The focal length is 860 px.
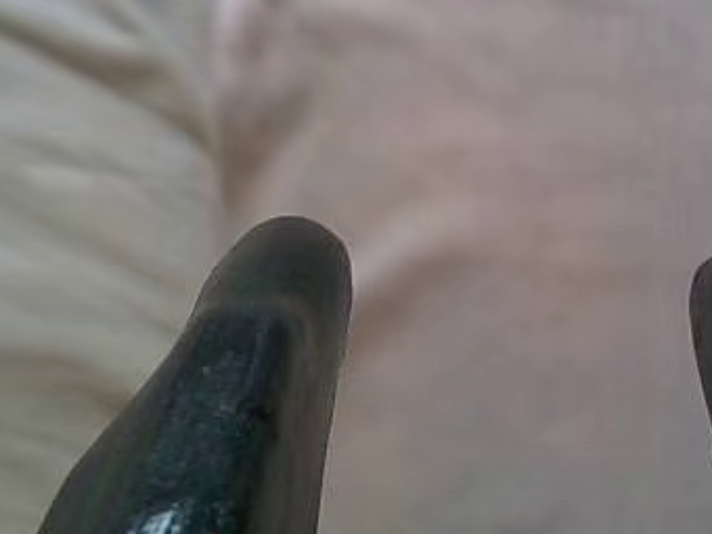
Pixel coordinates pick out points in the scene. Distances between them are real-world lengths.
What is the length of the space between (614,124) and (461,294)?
4.1cm

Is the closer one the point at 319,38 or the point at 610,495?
the point at 610,495

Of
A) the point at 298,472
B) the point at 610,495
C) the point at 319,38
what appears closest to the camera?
the point at 298,472

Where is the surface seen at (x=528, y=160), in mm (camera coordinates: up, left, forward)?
(19, -30, 142)

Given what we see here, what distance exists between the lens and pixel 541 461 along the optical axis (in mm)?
129

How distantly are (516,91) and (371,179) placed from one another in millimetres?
30

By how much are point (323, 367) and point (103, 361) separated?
15.8 cm

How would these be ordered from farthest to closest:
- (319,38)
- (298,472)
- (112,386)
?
(112,386) > (319,38) > (298,472)

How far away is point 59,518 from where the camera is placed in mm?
64

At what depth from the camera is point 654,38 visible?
0.477 feet

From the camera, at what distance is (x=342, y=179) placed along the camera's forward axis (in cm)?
15.3

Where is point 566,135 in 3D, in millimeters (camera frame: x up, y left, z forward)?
(23, -37, 142)

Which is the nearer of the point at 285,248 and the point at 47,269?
the point at 285,248

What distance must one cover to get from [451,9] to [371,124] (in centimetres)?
2.6

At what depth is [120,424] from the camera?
0.227 ft

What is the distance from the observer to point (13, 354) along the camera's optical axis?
225mm

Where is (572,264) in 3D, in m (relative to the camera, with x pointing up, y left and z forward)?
(0.000, -0.036, 0.137)

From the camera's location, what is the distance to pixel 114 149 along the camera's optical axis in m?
0.244

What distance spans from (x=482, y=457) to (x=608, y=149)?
5.7 centimetres

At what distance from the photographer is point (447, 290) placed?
0.457ft

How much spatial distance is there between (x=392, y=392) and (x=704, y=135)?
0.233 ft

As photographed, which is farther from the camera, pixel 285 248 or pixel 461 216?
pixel 461 216

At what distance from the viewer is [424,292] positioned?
14.0cm
